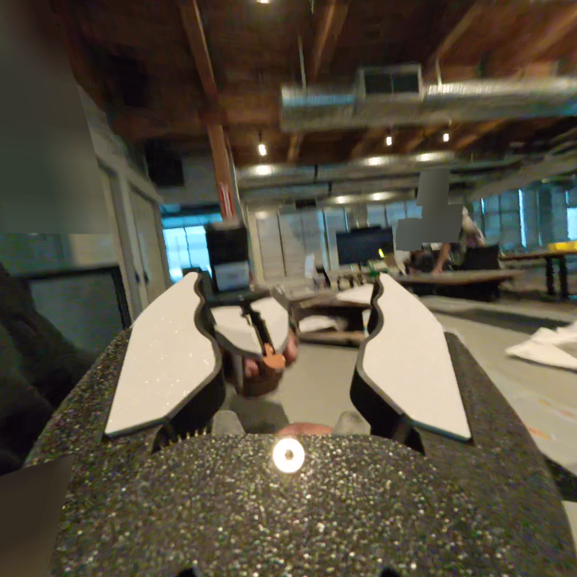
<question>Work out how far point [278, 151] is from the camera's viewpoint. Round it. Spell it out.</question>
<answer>four hundred seventy-three centimetres</answer>
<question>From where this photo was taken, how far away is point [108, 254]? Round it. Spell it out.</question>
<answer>two hundred sixty-six centimetres</answer>
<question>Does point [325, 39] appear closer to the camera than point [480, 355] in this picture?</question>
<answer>no</answer>
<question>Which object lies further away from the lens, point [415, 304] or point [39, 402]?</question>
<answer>point [39, 402]</answer>
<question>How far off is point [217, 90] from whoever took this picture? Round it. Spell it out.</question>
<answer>two hundred ninety-eight centimetres</answer>
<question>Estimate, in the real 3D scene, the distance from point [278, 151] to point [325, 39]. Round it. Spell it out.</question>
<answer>two hundred fifty-two centimetres</answer>
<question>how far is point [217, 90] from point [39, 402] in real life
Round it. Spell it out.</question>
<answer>three hundred eighty centimetres</answer>
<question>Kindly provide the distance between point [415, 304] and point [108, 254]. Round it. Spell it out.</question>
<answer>three hundred twenty-nine centimetres</answer>
